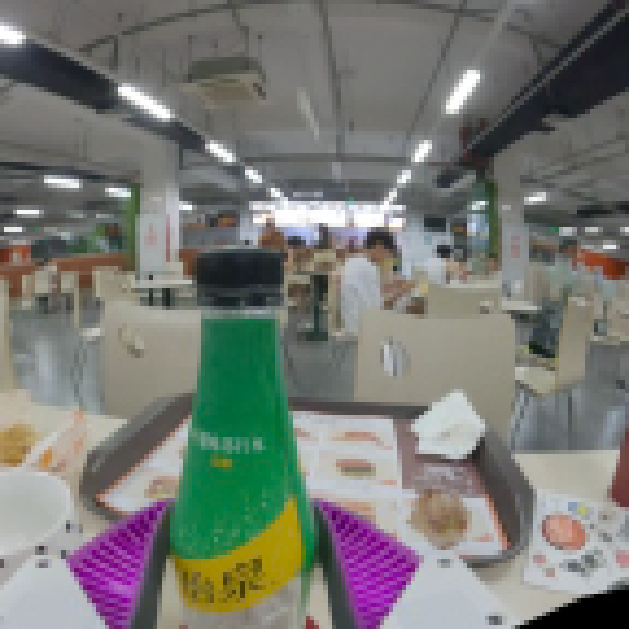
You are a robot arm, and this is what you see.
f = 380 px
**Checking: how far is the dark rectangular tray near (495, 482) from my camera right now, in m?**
It's 0.32 m away.

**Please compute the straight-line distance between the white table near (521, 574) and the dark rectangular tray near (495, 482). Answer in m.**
My estimate is 0.11 m.

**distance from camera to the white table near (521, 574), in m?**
Estimated at 0.21 m.

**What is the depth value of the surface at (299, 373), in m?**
The camera is 3.17 m from the surface at (299, 373).

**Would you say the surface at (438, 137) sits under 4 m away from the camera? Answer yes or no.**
No

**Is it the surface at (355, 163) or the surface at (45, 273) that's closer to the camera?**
The surface at (45, 273) is closest.

